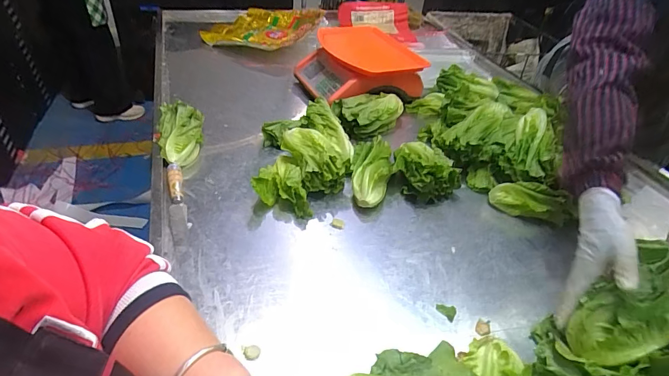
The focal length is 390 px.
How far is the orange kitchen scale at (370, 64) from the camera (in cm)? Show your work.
Edges: (293, 70), (430, 65)
Physical size ≈ 37.5 cm
Size in pixels = √((430 − 293)² + (70 − 65)²) = 137 px
Depth = focal length × physical size / size in pixels = 390 × 37.5 / 137 = 106.8 cm
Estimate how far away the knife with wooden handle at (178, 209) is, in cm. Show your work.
Edges: (174, 162), (180, 245)
Physical size ≈ 14.4 cm
Size in pixels = √((180 − 174)² + (245 − 162)²) = 83 px
Depth = focal length × physical size / size in pixels = 390 × 14.4 / 83 = 67.7 cm
